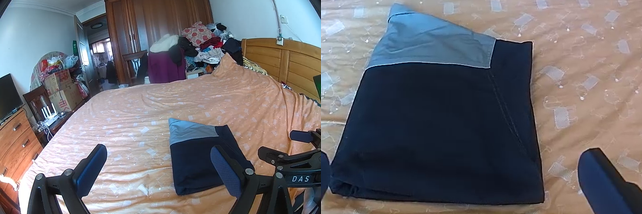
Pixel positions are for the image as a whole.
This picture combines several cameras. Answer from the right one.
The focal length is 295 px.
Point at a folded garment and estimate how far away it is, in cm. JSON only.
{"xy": [442, 123], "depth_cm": 39.4}
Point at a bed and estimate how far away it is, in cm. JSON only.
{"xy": [622, 37], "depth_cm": 48.9}
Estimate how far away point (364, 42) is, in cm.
54.5
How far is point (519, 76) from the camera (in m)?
0.45
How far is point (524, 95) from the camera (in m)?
0.42
